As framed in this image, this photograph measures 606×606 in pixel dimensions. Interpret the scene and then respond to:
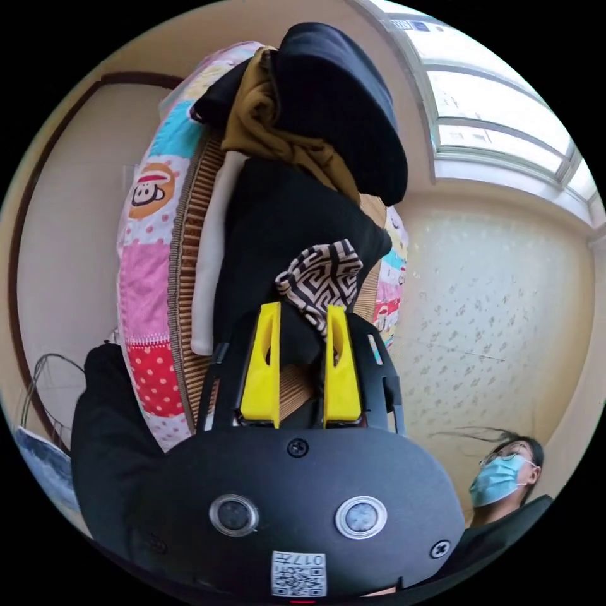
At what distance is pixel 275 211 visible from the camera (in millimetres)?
189

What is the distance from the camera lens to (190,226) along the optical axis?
8.19 inches

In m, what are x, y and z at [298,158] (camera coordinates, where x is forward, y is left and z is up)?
(0.203, 0.009, 0.221)

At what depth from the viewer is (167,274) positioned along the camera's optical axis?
0.199m

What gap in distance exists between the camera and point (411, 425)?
1.573 meters

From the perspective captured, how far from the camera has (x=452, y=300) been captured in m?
1.292

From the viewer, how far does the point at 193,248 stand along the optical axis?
0.220 metres

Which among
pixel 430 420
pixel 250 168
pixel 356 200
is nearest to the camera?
pixel 250 168

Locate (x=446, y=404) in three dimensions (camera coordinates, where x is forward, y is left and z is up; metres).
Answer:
(1.323, -1.458, -0.966)

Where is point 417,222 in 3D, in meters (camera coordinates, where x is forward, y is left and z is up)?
(1.417, -1.107, 0.860)

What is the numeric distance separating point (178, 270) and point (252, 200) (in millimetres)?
140

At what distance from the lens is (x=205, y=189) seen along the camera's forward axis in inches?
8.09

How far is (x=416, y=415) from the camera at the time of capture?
5.040 feet

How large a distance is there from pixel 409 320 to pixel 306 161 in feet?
5.720

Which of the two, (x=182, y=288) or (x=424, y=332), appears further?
(x=424, y=332)

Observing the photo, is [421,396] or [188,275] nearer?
[188,275]

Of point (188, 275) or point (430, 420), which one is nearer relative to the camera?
point (188, 275)

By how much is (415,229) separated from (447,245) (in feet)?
1.161

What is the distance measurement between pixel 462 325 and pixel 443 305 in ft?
0.871

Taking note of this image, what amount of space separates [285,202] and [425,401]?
2.126 meters

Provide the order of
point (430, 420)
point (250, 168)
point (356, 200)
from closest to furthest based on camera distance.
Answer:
point (250, 168) → point (356, 200) → point (430, 420)

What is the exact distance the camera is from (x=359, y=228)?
11.18 inches

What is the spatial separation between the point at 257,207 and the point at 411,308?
176.4 centimetres
